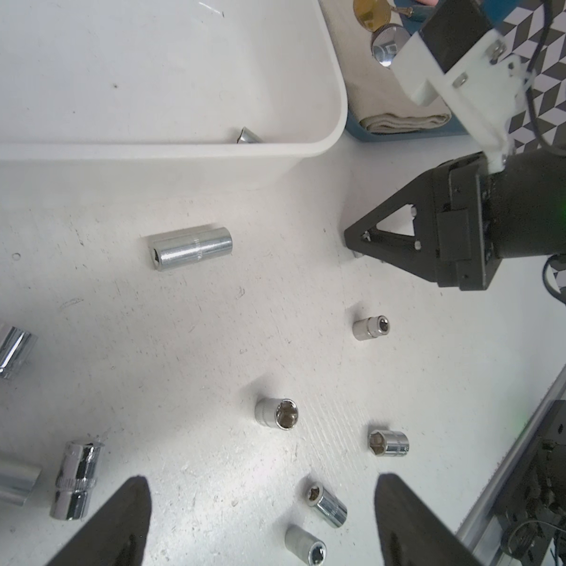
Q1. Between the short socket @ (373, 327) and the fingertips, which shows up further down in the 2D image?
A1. the fingertips

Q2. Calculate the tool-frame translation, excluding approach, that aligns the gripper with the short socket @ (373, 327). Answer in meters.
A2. right 0.099; down 0.037

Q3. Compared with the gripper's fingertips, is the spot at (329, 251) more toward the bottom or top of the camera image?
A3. top

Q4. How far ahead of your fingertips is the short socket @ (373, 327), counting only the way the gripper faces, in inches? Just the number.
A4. 5.4

